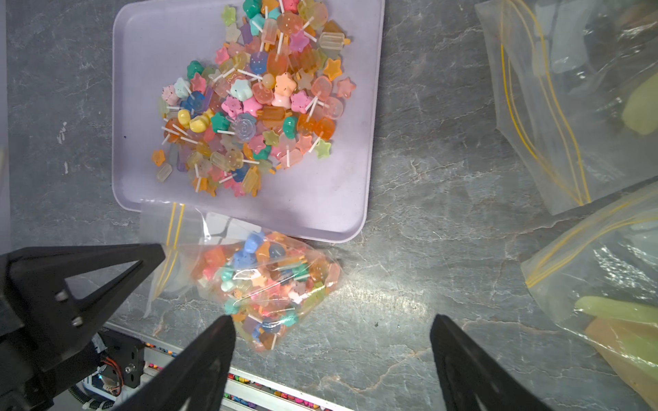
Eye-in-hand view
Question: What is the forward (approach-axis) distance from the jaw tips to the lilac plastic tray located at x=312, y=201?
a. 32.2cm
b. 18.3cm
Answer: b.

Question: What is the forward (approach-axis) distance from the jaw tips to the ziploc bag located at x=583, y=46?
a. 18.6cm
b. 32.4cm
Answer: a.

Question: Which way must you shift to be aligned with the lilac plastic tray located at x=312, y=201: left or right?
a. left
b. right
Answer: a.

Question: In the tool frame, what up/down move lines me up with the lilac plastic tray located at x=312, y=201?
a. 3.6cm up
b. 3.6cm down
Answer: b.

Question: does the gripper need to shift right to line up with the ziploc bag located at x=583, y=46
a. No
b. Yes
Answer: b.

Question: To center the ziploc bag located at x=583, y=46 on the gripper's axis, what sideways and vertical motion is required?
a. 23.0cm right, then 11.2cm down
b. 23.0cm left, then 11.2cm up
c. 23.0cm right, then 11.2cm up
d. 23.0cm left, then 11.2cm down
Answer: c.

